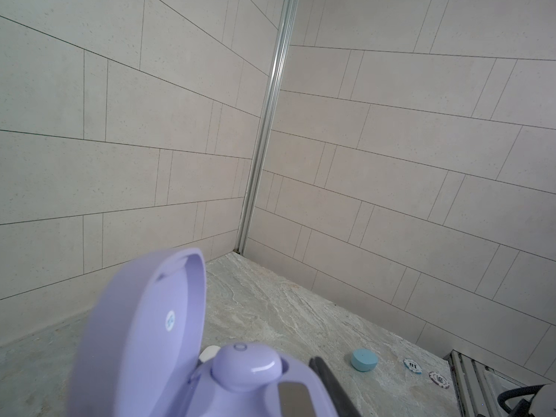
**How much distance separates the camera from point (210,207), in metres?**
The depth is 0.777 m.

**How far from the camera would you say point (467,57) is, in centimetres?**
66.4 cm.

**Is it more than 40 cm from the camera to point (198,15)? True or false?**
True

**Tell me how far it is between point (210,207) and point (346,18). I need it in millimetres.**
approx 645 mm

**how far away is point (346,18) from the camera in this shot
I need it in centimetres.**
Roughly 76.7 cm from the viewpoint.

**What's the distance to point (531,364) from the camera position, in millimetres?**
It's about 654 mm away.

